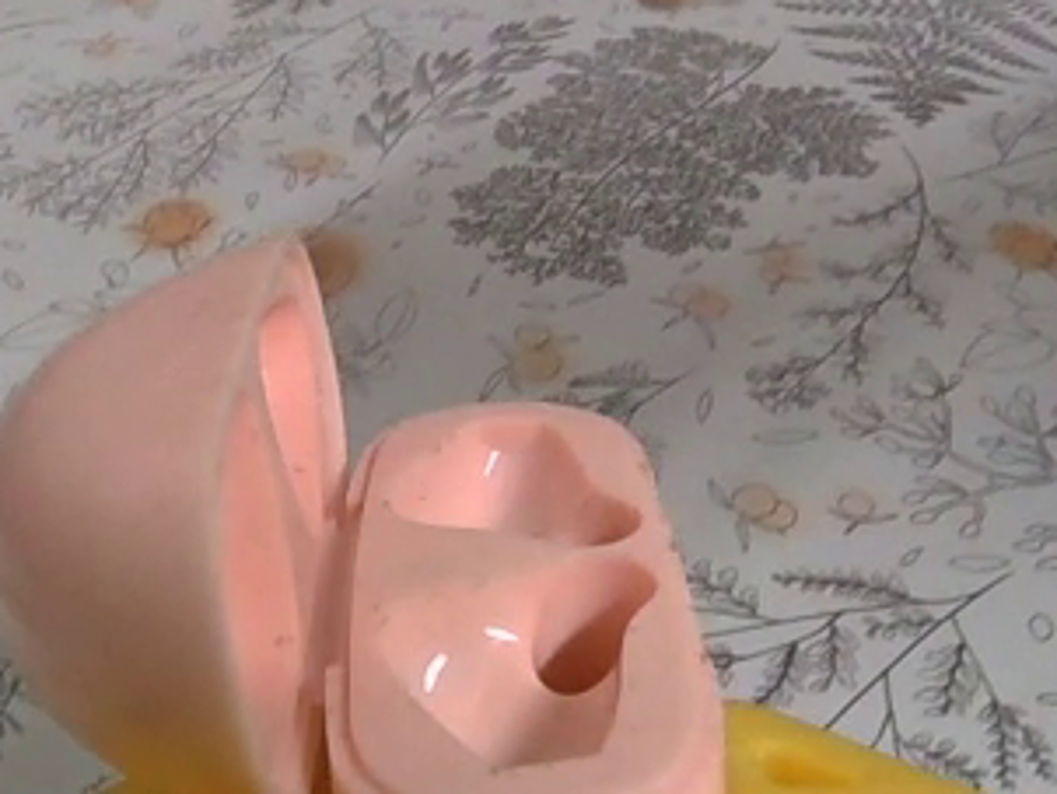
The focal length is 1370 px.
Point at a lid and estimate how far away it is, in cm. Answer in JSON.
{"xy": [166, 459], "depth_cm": 6.3}
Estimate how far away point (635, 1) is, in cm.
46.4
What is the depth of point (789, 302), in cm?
33.1
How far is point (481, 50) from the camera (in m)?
0.438
